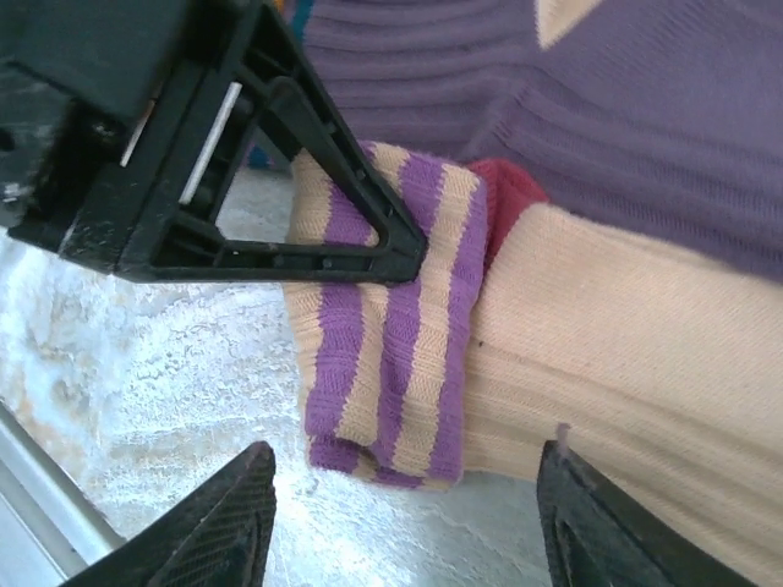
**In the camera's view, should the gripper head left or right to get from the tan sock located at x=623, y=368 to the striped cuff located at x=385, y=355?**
Left.

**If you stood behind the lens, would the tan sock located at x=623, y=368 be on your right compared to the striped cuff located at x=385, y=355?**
Yes.

